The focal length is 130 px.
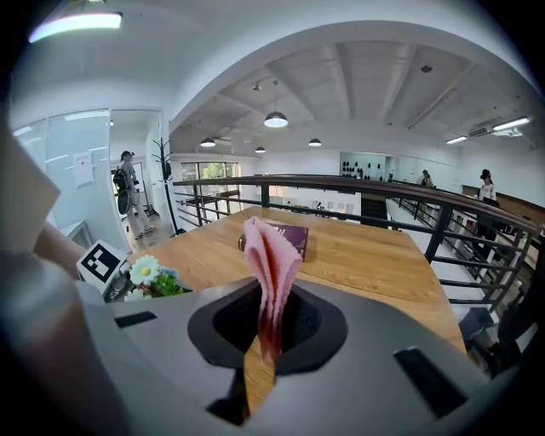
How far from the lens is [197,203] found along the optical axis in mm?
1841

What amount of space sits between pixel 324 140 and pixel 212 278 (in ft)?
19.433

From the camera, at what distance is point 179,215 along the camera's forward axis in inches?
82.80

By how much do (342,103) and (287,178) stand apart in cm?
441.5

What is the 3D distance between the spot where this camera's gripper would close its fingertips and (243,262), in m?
0.299

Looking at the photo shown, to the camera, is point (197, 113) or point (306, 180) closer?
point (306, 180)

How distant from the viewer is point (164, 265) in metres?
0.333

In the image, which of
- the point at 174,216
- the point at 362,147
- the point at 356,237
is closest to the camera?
the point at 356,237

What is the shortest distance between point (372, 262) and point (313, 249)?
8.06 inches

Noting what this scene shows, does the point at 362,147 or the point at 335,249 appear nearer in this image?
the point at 335,249

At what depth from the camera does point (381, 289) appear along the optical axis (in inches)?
9.70

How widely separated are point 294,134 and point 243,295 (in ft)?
20.152

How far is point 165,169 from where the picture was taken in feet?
5.391

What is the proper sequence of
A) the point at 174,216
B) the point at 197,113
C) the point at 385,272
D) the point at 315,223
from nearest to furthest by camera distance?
the point at 385,272 → the point at 315,223 → the point at 174,216 → the point at 197,113

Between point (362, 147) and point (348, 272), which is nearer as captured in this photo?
point (348, 272)

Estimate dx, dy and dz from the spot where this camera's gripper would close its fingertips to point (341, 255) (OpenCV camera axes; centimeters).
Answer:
(23.6, 8.2, 29.3)

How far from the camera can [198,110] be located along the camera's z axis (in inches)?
118.91

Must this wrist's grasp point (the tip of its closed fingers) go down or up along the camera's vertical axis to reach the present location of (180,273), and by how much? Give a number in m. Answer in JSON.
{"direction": "down", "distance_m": 0.118}

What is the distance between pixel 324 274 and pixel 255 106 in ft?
15.710

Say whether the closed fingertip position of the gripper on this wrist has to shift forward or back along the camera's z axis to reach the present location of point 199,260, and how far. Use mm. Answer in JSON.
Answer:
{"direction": "forward", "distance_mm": 271}

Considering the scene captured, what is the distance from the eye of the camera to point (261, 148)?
18.555 feet

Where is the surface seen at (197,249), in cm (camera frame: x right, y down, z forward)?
(-28.5, 12.7, 43.5)

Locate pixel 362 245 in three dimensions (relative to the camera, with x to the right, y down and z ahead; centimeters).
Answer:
(34.7, 11.9, 44.1)

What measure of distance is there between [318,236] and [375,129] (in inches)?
223.91

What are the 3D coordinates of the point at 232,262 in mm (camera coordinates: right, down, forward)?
(-125, 147, 376)

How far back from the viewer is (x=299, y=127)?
4.723 metres

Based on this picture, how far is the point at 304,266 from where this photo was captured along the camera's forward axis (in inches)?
14.08
